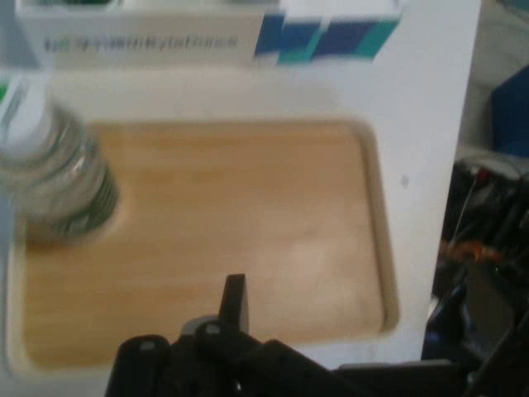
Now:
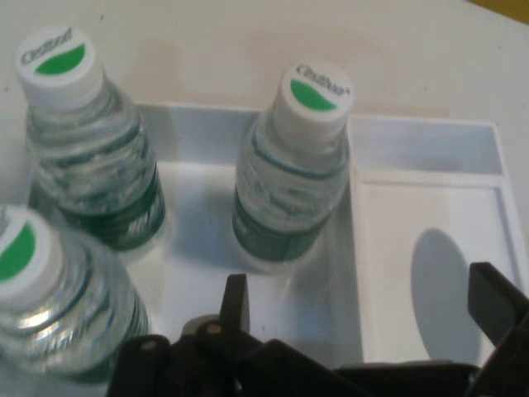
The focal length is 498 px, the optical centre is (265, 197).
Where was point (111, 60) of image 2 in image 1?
out of view
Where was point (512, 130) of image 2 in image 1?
out of view
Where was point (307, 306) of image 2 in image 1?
out of view
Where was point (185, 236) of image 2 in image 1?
out of view
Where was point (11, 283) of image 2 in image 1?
out of view
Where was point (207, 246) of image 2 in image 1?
out of view
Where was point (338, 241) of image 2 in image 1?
out of view
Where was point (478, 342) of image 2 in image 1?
out of view
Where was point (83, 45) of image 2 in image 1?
out of view
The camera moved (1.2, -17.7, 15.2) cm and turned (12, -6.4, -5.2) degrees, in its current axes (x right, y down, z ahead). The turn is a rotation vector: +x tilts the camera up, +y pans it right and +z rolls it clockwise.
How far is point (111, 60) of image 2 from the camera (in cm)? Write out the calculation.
Same point in image 1: out of view, so can't triangulate
Depth by eye ~ 42.6 cm
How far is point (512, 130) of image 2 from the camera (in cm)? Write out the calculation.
Same point in image 1: out of view, so can't triangulate
Depth by eye ~ 45.0 cm
